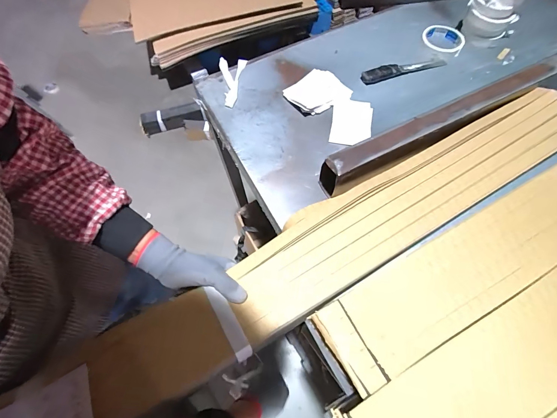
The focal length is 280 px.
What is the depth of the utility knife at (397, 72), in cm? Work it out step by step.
Opposite edges: (362, 81), (442, 60)
True span across the view ~ 18.7 cm
Span in the image = sqrt((442 - 362)**2 + (81 - 60)**2) = 83 px
Distance = focal length * true span / span in the image = 280 * 18.7 / 83 = 63.1 cm
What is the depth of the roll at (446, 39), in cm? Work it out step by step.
Opposite edges: (421, 34), (465, 43)
True span across the view ~ 10.9 cm
Span in the image = sqrt((465 - 421)**2 + (43 - 34)**2) = 45 px
Distance = focal length * true span / span in the image = 280 * 10.9 / 45 = 67.8 cm
